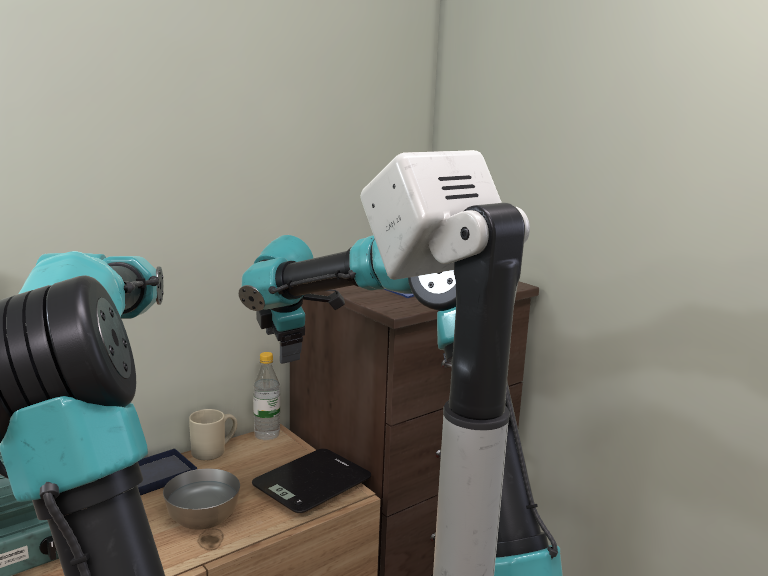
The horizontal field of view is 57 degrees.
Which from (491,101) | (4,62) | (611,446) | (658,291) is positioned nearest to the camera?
(4,62)

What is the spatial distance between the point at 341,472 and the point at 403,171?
116.6 cm

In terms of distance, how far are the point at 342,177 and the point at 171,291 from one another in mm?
508

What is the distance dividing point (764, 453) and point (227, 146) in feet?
4.114

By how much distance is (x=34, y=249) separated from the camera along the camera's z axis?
1.368 meters

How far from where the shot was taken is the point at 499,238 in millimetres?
510

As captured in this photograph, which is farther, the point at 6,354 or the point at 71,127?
the point at 71,127

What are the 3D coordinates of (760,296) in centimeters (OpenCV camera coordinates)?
(69.4, 1.6, 131.1)

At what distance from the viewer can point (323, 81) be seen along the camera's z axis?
167.8 centimetres

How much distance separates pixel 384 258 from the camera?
0.567 m

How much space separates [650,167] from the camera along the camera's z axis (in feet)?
4.743

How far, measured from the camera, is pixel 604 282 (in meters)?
1.571

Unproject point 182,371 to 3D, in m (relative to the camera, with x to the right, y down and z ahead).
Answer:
(-0.461, 0.191, 1.628)

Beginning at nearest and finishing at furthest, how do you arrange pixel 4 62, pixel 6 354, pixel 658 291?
pixel 6 354 < pixel 4 62 < pixel 658 291

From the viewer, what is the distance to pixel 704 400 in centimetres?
142.7

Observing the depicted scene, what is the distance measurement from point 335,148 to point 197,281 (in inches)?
18.41

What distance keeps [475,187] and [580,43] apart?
1.124 metres

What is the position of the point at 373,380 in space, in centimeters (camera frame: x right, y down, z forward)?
(-2.3, 19.9, 153.1)

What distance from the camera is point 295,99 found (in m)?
1.643

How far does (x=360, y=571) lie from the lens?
153.9cm

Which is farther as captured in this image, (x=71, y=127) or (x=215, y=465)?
(x=215, y=465)

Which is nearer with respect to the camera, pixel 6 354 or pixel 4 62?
pixel 6 354

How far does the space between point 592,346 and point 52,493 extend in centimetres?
132.5
